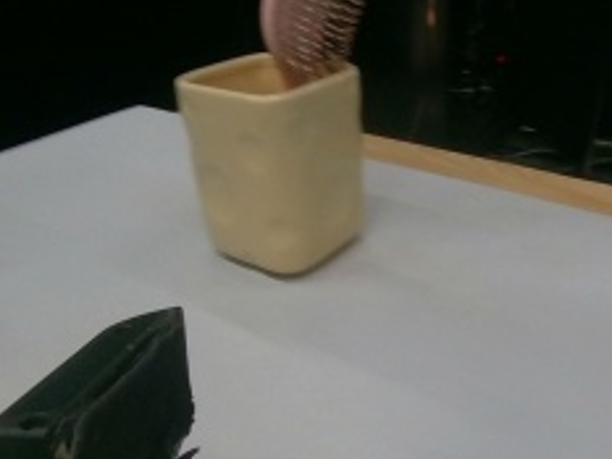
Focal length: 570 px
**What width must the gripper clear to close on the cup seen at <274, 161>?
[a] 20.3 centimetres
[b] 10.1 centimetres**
[b]

